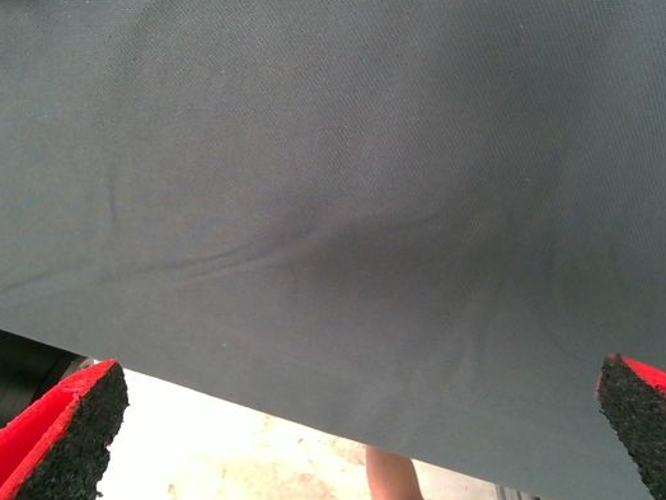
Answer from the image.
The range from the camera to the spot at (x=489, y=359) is 22.4 centimeters.
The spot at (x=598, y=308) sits 20.6 centimeters from the camera.
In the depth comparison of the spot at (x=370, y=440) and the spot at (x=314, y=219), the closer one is the spot at (x=314, y=219).
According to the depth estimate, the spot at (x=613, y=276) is 19.7 centimeters from the camera.
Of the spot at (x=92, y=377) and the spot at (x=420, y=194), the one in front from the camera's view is the spot at (x=92, y=377).
